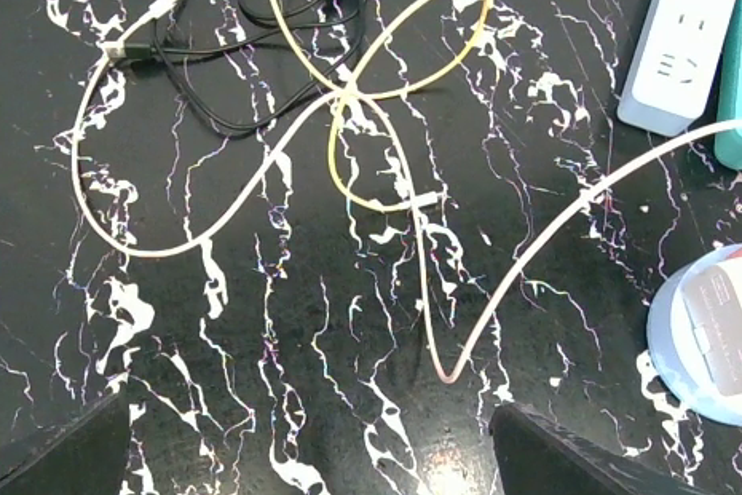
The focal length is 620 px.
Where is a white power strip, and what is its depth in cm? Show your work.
Position in the image: (683, 32)
Edges: (646, 20), (724, 43)
Size in pixels = sqrt((724 - 646)**2 + (43 - 20)**2) = 81 px
Real size ~ 4.9 cm
Depth = focal length * real size / size in pixels = 620 * 4.9 / 81 = 37.5 cm
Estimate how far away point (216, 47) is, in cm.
41.4
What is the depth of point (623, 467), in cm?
10.1
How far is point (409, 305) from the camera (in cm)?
37.4
